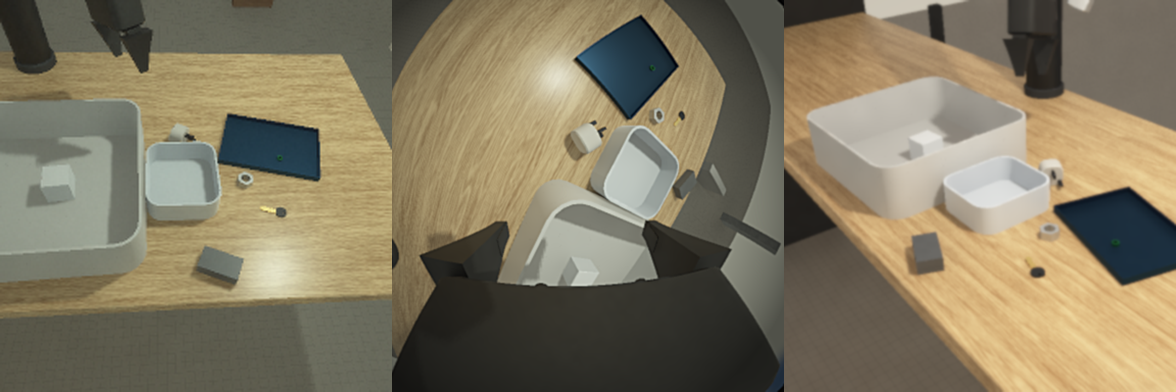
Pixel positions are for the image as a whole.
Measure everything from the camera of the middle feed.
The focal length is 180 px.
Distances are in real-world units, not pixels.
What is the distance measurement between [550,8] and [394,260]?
0.495 metres

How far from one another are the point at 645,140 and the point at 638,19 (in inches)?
9.88

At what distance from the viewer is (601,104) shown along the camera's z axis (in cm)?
25.4

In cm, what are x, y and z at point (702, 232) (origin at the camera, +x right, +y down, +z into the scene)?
(166.2, 50.5, 221.1)

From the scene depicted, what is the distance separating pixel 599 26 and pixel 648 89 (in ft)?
0.461

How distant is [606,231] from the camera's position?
0.332 meters

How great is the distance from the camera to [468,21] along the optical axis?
0.415 ft

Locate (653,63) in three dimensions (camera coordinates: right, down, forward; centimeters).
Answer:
(13.3, -24.6, 26.1)

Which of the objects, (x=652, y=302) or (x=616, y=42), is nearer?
(x=652, y=302)

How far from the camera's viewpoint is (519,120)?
0.215 metres

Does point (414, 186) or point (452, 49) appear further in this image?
point (414, 186)

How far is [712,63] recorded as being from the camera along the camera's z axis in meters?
0.330

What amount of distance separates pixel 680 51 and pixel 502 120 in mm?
403

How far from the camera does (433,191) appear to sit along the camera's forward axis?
0.190 metres

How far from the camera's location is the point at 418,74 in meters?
0.126

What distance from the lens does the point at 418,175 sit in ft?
0.566

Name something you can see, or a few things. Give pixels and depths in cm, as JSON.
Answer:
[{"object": "plug", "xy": [587, 137], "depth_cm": 22.4}, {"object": "block", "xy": [684, 184], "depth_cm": 35.9}, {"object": "nut", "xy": [658, 115], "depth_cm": 29.7}, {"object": "key", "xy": [680, 117], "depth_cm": 32.3}, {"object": "cube", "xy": [580, 271], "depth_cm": 28.3}, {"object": "bin", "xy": [577, 239], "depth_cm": 31.1}]

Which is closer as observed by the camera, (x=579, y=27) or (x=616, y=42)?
(x=579, y=27)
